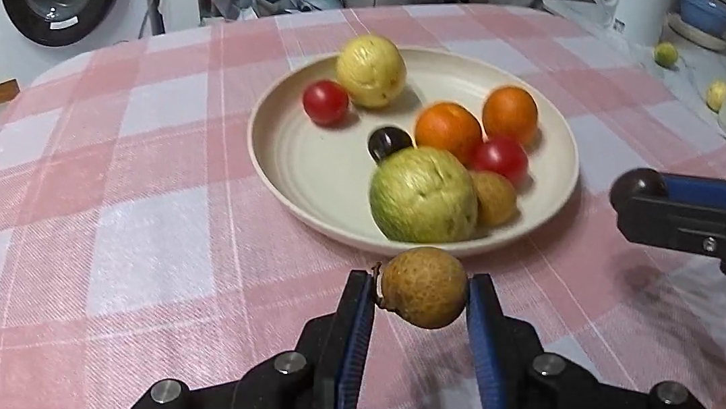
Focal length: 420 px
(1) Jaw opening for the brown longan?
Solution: Looks like 26 millimetres.
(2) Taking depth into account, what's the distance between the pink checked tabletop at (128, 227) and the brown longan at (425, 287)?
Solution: Just about 180 millimetres.
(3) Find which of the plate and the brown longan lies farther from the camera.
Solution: My answer is the plate.
